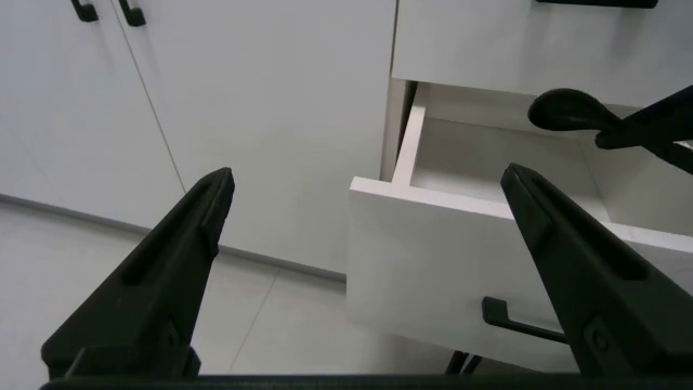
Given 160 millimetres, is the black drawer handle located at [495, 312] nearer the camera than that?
Nope
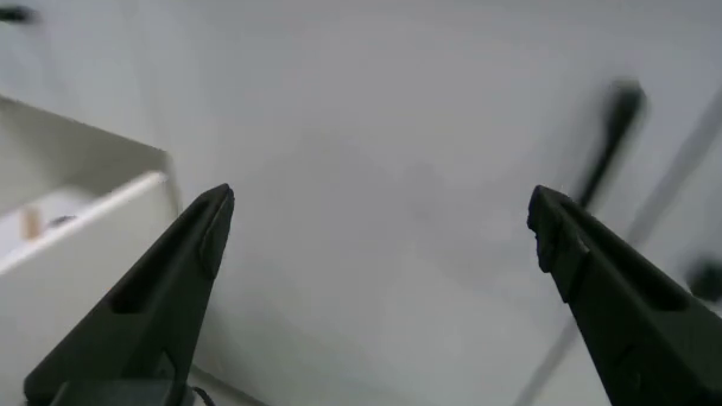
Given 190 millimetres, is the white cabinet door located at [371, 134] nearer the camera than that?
Nope
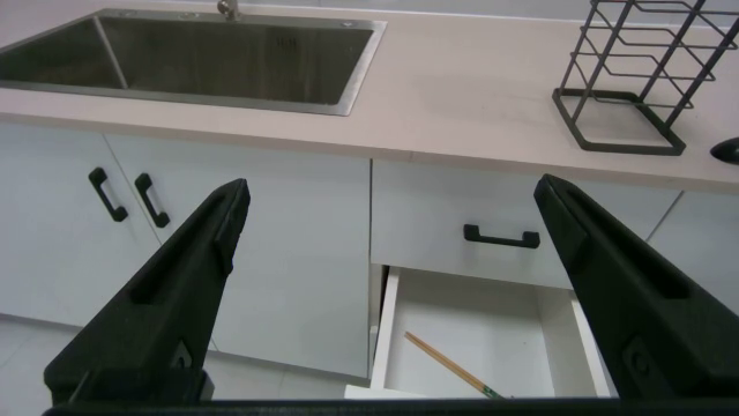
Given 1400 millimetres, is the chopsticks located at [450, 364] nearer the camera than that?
Yep
